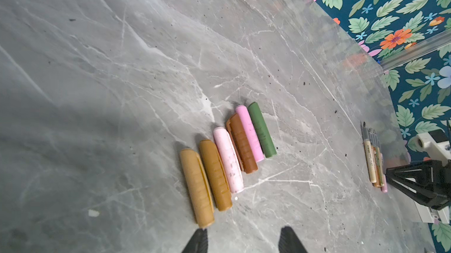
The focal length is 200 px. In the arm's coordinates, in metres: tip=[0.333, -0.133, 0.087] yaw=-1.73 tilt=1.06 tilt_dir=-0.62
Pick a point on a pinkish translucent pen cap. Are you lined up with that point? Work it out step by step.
Pinkish translucent pen cap: at (242, 111)
Spot straight below the gripper: (179, 235)
Offset right in the picture ≈ 0.046 m
Offset up in the picture ≈ 0.107 m
Picture right, in the arm's axes = (cos(yaw), sin(yaw)) = (cos(-1.73), sin(-1.73)) = (-0.159, -0.987)
Picture up, in the arm's axes = (-sin(yaw), cos(yaw)) = (0.987, -0.159)
Move = offset right × picture right + offset up × picture up = 0.046 × (-0.159, -0.987) + 0.107 × (0.987, -0.159) = (0.098, -0.062) m
Target = tip + move = (0.333, -0.133) + (0.098, -0.062) = (0.431, -0.195) m
Length of the move = √(0.098² + (-0.062)²) = 0.116 m
Lined up (within 0.02 m)? 0.116 ≥ 0.02, so no
